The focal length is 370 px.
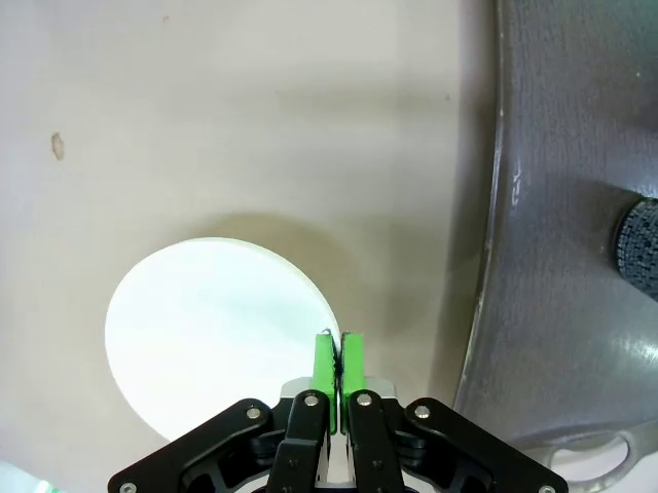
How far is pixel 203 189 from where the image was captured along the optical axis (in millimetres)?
176

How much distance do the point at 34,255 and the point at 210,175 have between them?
0.482 feet

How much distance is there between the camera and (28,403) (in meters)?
0.24

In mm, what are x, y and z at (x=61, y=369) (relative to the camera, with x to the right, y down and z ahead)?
(-207, 87, 220)

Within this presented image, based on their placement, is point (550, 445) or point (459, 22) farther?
point (550, 445)

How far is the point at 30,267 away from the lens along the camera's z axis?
196 mm

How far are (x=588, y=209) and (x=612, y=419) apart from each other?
0.18m

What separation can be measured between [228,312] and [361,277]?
0.07 metres

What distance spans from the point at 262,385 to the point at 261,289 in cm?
5.8

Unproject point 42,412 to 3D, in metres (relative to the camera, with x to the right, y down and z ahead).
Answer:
(-0.262, 0.142, 0.240)

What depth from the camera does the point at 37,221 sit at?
0.608 ft

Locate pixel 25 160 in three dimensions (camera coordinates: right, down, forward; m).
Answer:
(-0.197, -0.060, 0.173)

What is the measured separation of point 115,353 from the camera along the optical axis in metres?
0.17

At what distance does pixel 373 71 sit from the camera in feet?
0.51

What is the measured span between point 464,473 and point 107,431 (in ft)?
0.91

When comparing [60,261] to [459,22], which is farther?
[60,261]

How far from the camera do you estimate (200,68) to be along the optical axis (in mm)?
157

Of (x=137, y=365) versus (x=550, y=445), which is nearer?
(x=137, y=365)

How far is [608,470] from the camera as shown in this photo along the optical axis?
20.4cm

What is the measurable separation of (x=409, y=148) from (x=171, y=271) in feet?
0.41

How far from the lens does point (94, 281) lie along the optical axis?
195 mm
